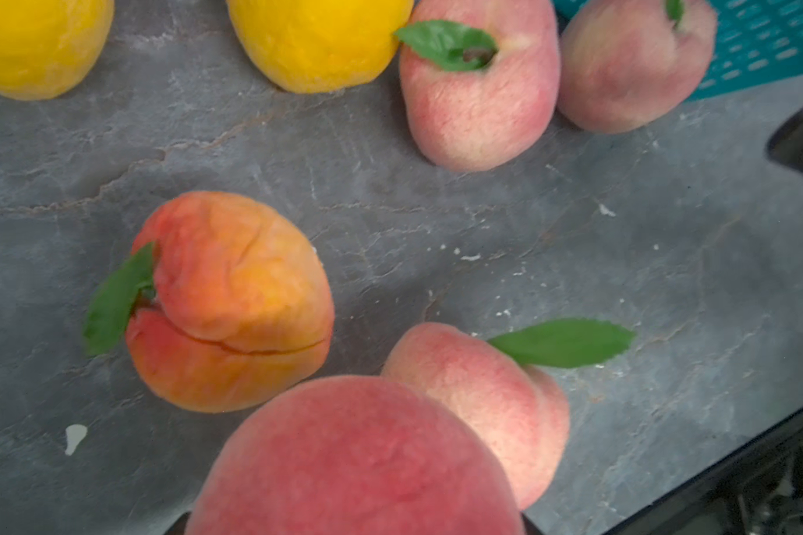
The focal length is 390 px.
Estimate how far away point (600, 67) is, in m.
0.217
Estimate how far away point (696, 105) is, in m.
0.330
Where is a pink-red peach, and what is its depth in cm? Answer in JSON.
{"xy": [348, 498], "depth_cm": 6.2}
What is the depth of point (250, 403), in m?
0.127
